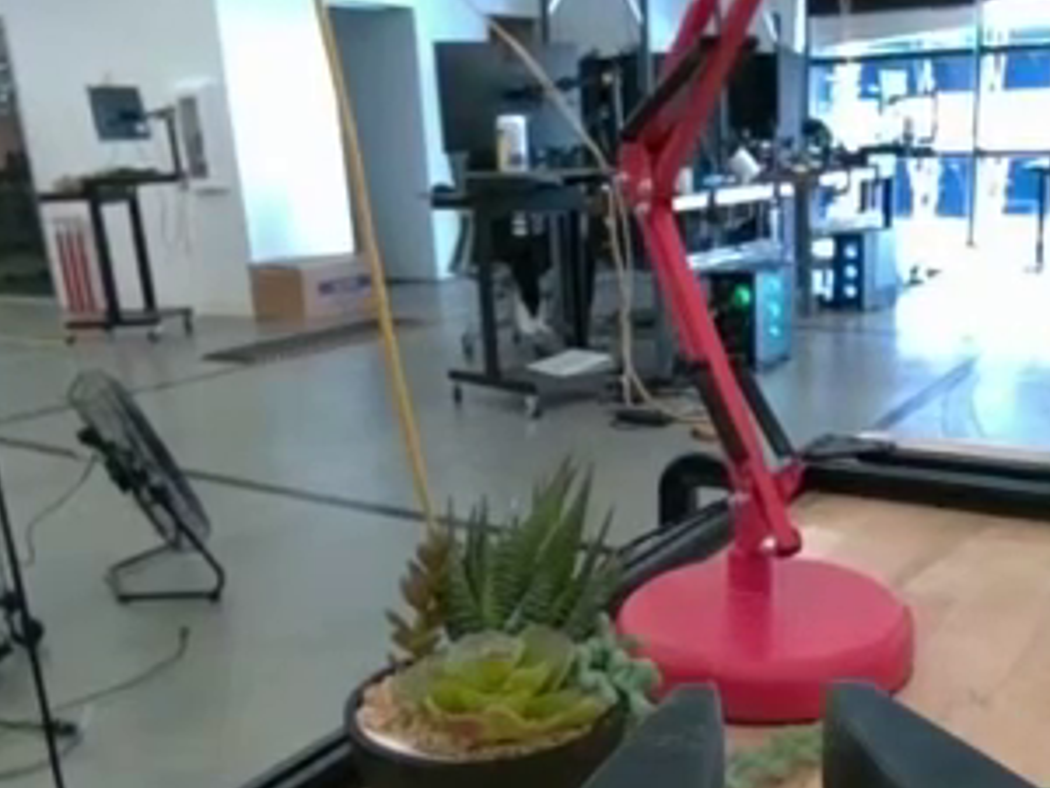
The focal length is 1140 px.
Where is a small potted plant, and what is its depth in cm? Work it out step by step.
Location: (505, 698)
Edges: (355, 747), (613, 629)
Apparent size = sqrt((613 - 355)^2 + (747 - 629)^2) = 284 px
True size: about 10.3 cm
Depth = focal length * true size / apparent size = 1140 * 10.3 / 284 = 41.3 cm
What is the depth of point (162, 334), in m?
5.421
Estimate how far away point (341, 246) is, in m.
5.336
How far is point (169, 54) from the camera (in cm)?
488.3
